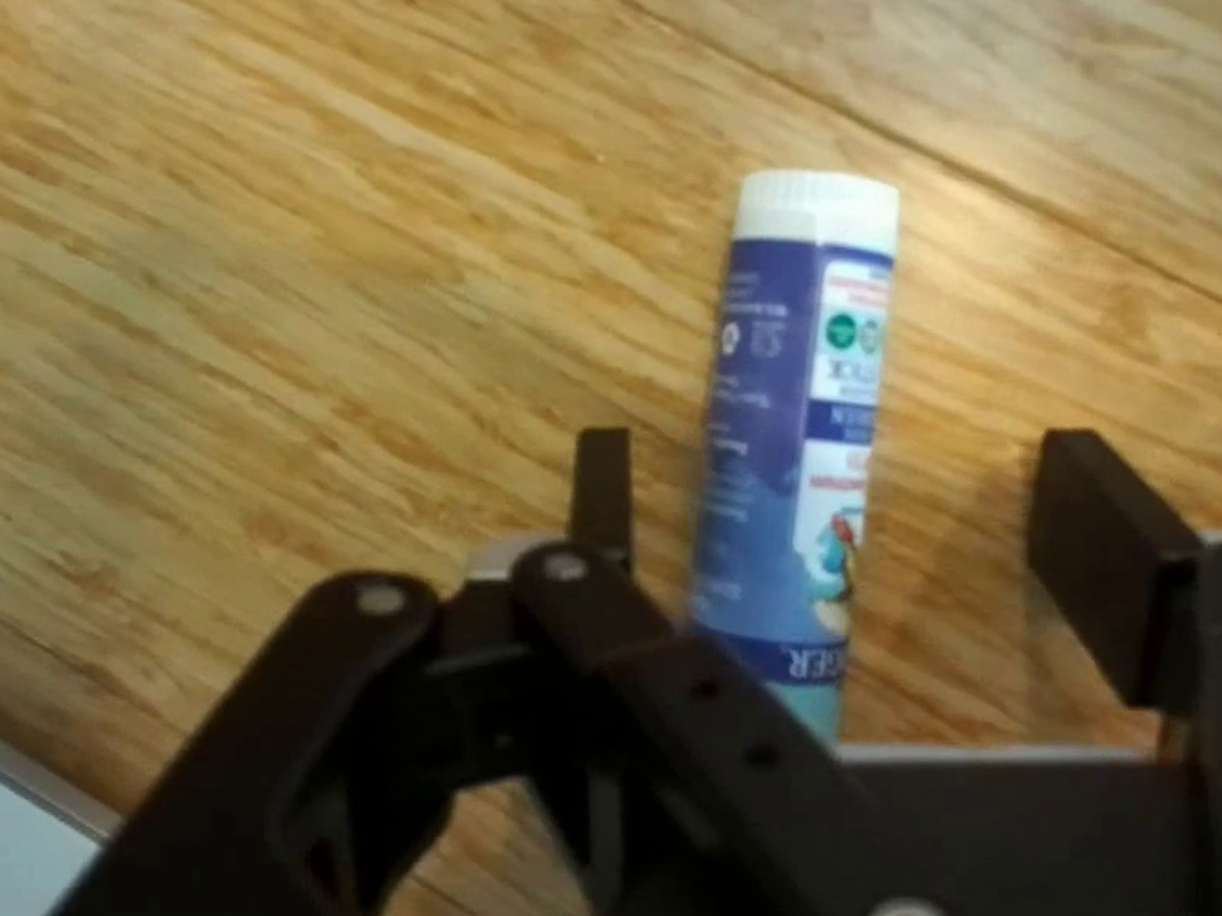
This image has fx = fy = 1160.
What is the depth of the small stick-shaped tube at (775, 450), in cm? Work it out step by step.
Physical size ≈ 2.4 cm
Edges: (704, 442), (869, 461)
Apparent size = sqrt((869 - 704)^2 + (461 - 442)^2) = 166 px
Distance = focal length * physical size / apparent size = 1160 * 2.4 / 166 = 16.8 cm
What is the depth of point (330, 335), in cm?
19.1
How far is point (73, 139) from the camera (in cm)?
19.9
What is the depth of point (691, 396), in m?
0.181
